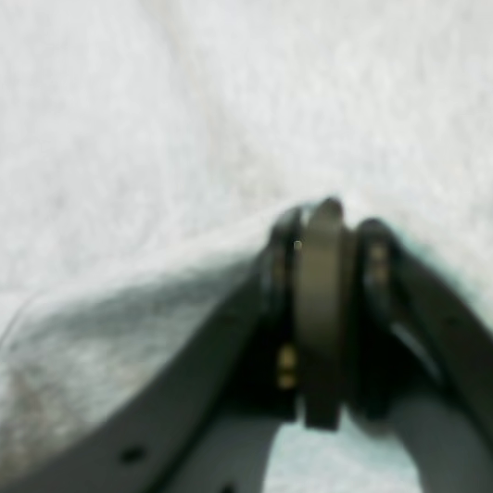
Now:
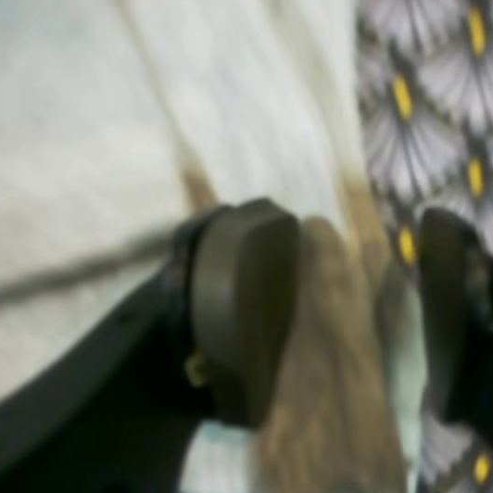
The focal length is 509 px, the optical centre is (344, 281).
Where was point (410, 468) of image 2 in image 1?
out of view
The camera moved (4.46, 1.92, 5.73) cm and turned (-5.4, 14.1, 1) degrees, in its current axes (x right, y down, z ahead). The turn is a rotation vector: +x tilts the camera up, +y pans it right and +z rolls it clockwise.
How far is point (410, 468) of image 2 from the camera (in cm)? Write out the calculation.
In image 1: out of view, so can't triangulate
Estimated depth ≈ 13.4 cm
